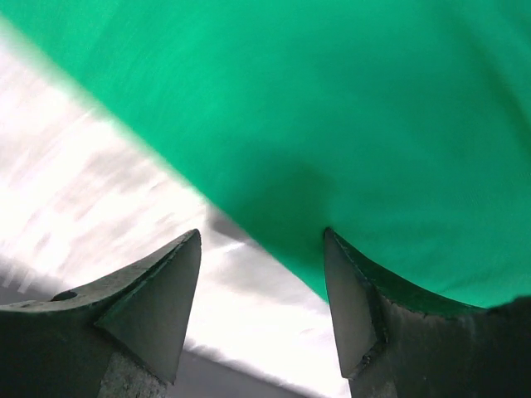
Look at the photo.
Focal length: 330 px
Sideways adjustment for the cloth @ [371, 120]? It's 40 mm to the right.
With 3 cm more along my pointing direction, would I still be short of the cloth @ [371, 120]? no
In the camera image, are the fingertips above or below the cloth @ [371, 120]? In the camera image, the fingertips are below the cloth @ [371, 120].
